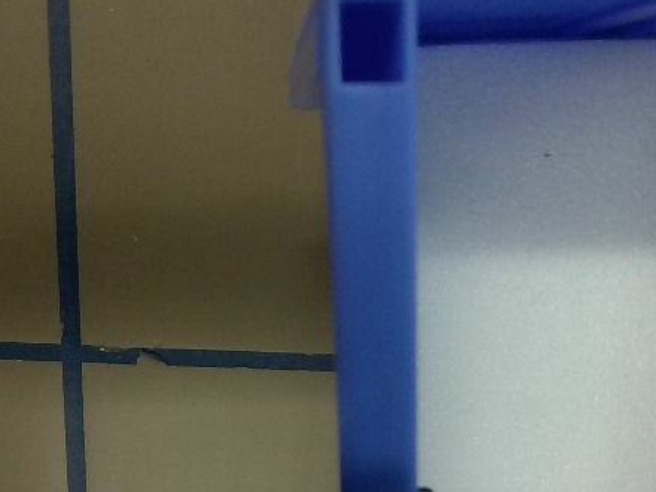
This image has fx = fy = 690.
Can you tell if point (528, 183) is closer to the camera than point (301, 348)? Answer yes or no. -> Yes.
hey which is further back, point (558, 442) or point (240, 300)
Tell me briefly. -> Point (240, 300).
What is the depth value of point (298, 425)? Tell me briefly. -> 38.0 cm from the camera.
what is distance between point (101, 268) and point (558, 442)
Tell me briefly. -> Around 24.3 cm, point to point.
Camera distance of point (183, 0)? Tell me briefly. -> Around 33.4 cm.
depth from camera for point (101, 268)
Tell me briefly. -> Estimated at 35.9 cm.
